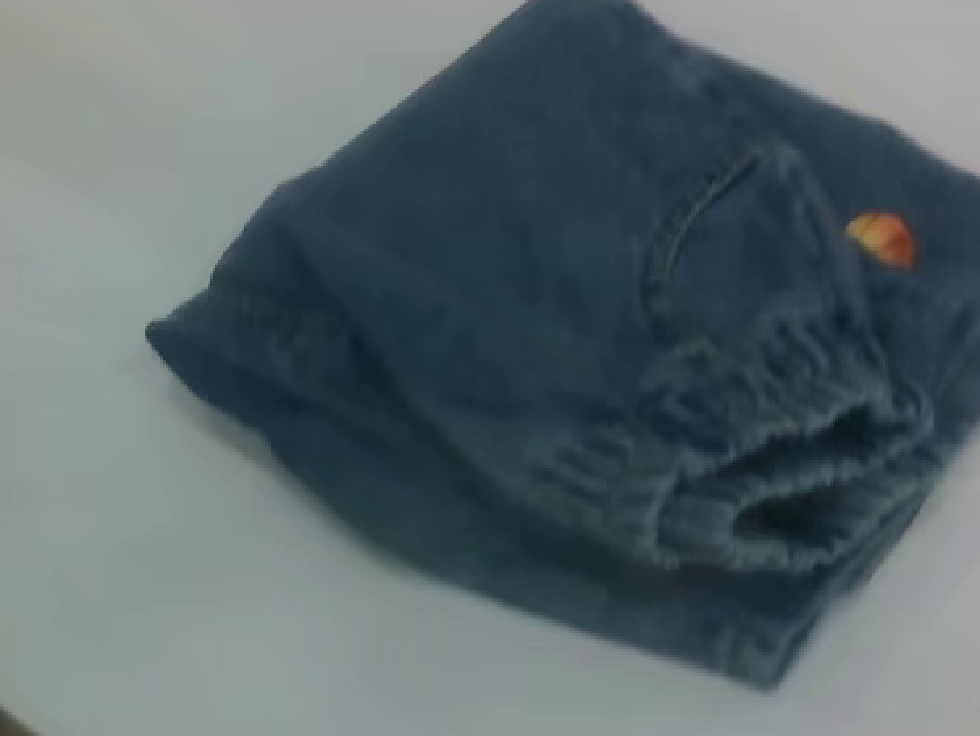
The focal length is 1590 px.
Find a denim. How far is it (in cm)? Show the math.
Pixel: (571, 335)
Edge pixels: (319, 165), (926, 495)
Apparent size = √((926 - 319)² + (495 - 165)²) = 691 px
Actual size ≈ 25.6 cm
Depth = focal length × actual size / apparent size = 1590 × 25.6 / 691 = 58.9 cm
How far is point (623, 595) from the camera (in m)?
0.545
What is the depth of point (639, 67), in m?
0.632
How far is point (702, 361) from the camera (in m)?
0.537
